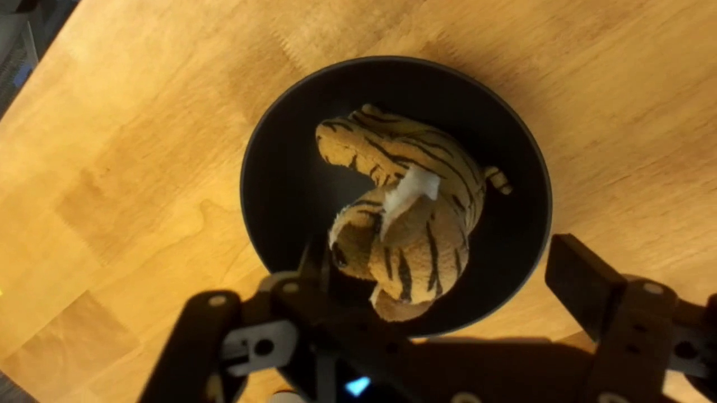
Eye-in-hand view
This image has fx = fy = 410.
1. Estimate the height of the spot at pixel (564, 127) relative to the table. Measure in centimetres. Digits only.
0.0
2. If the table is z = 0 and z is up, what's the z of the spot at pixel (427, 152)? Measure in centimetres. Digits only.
6.3
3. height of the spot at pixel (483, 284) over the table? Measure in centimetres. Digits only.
5.0
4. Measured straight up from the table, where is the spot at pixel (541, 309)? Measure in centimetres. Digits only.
0.0
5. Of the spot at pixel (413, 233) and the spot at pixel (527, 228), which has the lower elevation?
spot at pixel (527, 228)
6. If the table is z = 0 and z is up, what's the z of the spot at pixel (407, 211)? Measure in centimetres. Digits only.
11.2
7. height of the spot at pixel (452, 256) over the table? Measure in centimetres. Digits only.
11.3
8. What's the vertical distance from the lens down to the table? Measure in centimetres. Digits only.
26.6
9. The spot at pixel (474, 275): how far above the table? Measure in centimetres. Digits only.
4.1
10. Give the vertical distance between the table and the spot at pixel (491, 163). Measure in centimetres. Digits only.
2.7
